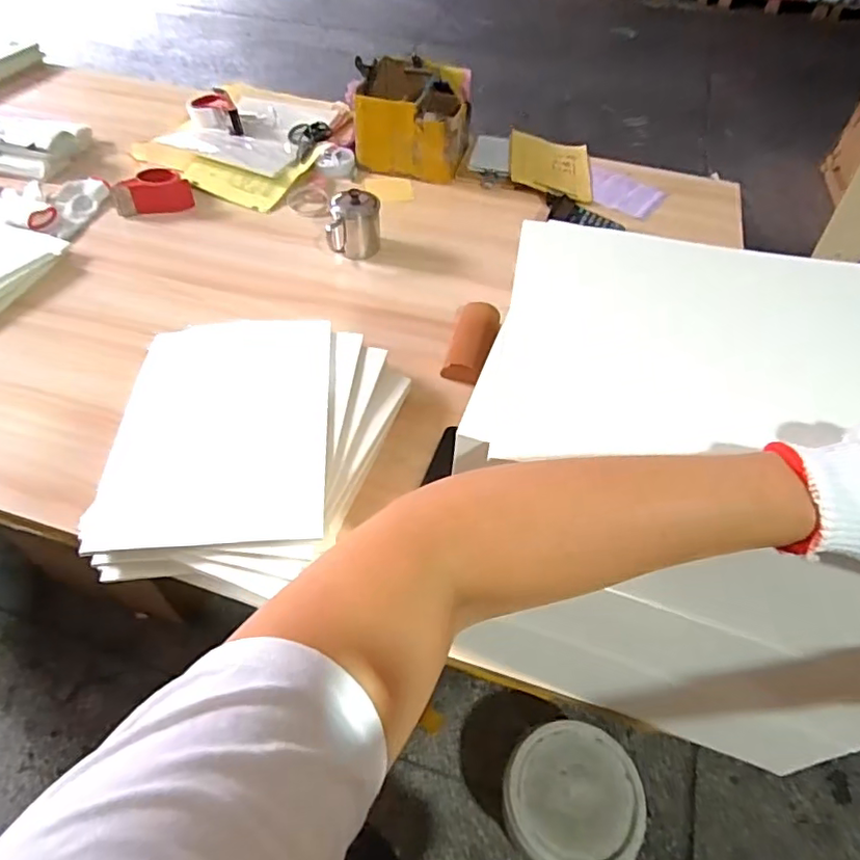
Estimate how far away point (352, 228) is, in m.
1.063
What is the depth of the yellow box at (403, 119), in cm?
132.0
